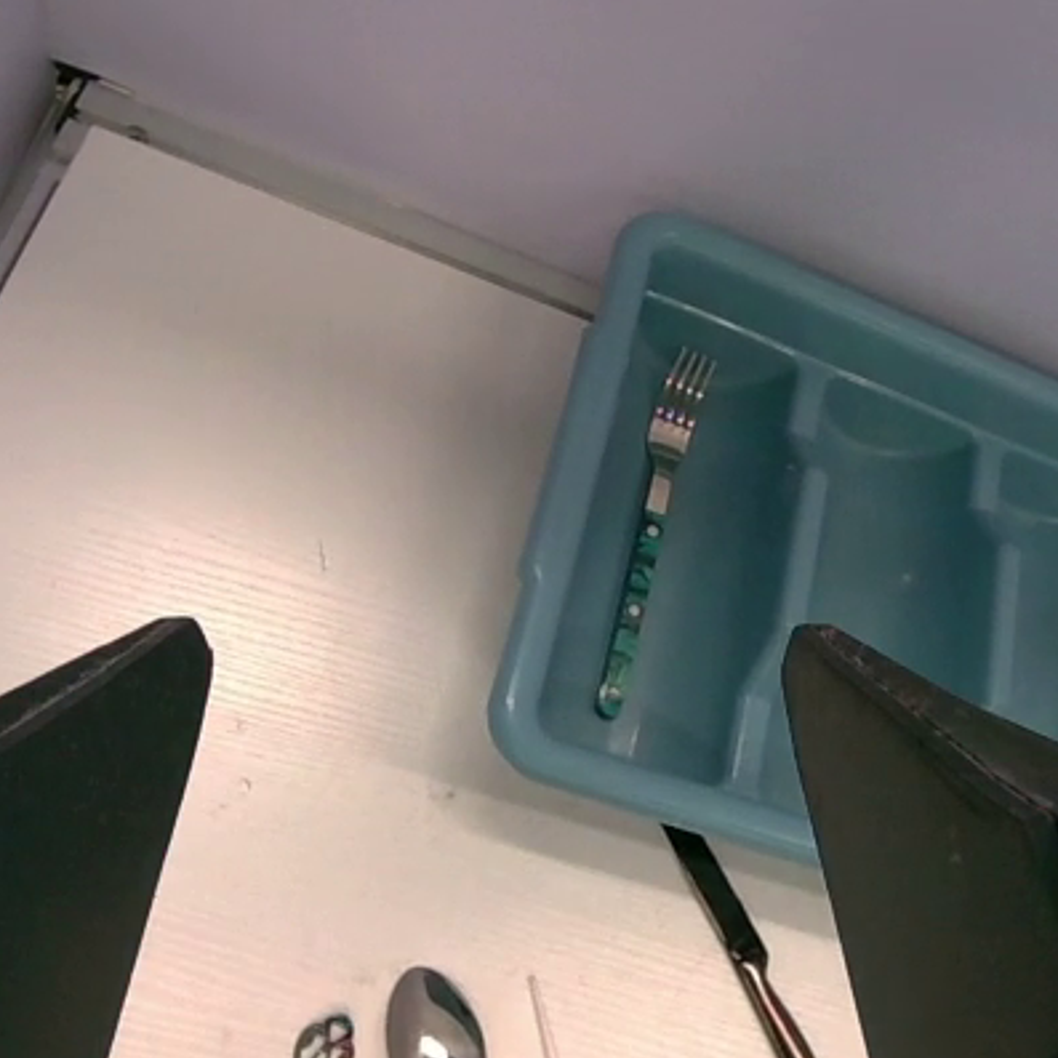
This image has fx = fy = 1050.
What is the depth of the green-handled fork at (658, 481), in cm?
59.4
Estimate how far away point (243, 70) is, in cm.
54.1
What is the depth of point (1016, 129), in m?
0.463
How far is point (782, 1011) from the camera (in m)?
0.518
